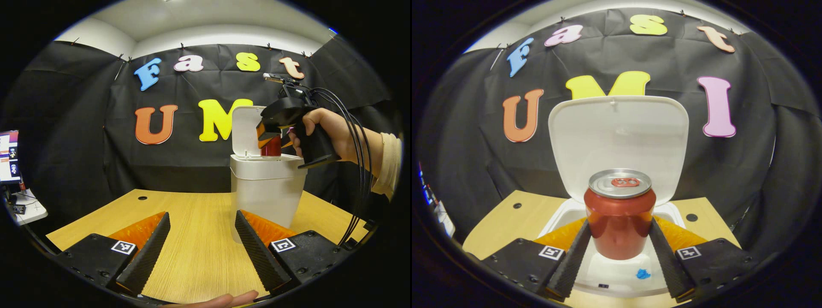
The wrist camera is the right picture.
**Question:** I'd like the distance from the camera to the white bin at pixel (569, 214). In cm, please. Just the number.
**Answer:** 20

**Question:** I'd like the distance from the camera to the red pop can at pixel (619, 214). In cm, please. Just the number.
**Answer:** 9

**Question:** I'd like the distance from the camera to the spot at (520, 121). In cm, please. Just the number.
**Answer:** 56

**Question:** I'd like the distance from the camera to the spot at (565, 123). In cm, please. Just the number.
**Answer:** 18

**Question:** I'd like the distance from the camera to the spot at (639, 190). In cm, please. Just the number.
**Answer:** 10

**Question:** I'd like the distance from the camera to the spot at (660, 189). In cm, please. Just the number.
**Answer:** 21

